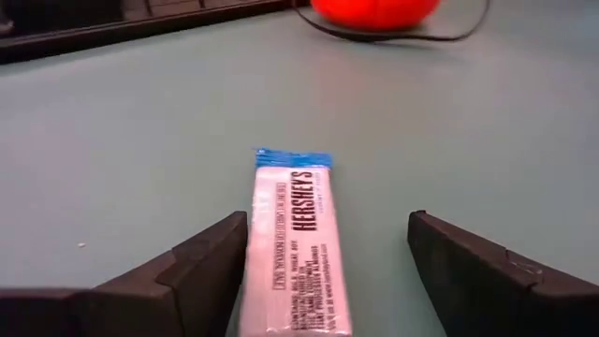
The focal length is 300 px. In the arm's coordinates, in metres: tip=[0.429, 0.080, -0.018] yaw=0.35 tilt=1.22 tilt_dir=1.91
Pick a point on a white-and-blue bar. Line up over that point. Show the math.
White-and-blue bar: at (298, 244)
Where the gripper would land: (330, 224)
Error right in the picture ≈ -0.011 m
Error up in the picture ≈ -0.013 m
Picture right, in the arm's axes = (cos(yaw), sin(yaw)) = (cos(0.35), sin(0.35)) = (0.939, 0.343)
Picture up, in the arm's axes = (-sin(yaw), cos(yaw)) = (-0.343, 0.939)
Move = error right × picture right + error up × picture up = -0.011 × (0.939, 0.343) + (-0.013) × (-0.343, 0.939) = (-0.006, -0.016) m
Goal = tip + move = (0.429, 0.080) + (-0.006, -0.016) = (0.423, 0.064) m
Distance to move = √((-0.006)² + (-0.016)²) = 0.017 m
Lined up before the move (within 0.02 m)? 0.017 < 0.02, so yes
